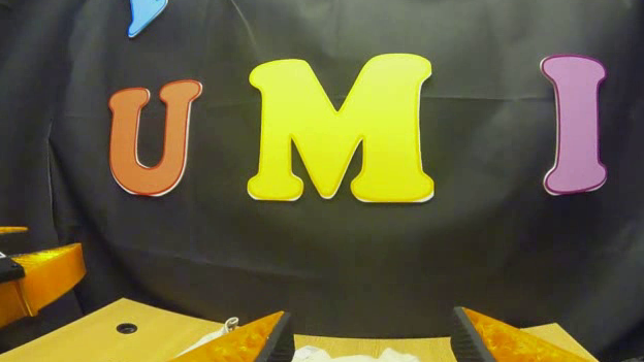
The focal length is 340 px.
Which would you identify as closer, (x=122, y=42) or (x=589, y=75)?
(x=589, y=75)

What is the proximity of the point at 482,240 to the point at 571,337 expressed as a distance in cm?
36.7

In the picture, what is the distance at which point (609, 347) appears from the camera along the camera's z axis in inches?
20.10

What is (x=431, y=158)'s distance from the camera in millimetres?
595

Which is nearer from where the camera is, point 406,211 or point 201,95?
point 406,211

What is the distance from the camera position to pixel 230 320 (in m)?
0.713

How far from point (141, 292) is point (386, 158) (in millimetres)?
764

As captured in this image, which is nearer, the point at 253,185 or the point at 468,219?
the point at 468,219

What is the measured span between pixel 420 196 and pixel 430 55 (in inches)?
12.61

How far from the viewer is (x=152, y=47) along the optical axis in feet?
2.447

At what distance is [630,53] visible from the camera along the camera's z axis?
46.8 cm

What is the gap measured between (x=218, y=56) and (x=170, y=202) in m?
0.396

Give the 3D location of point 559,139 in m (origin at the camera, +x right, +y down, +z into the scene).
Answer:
(0.460, -0.089, 0.525)

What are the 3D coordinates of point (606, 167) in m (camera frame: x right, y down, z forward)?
(0.581, -0.025, 0.503)

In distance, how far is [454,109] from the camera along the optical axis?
1.903 ft

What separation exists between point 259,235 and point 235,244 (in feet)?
0.212

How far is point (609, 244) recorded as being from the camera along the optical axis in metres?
0.510

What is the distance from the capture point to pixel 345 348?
64.1cm

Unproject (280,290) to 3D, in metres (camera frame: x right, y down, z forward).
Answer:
(-0.096, 0.267, 0.684)

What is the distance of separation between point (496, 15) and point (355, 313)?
791mm

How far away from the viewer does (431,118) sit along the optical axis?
59.1 centimetres
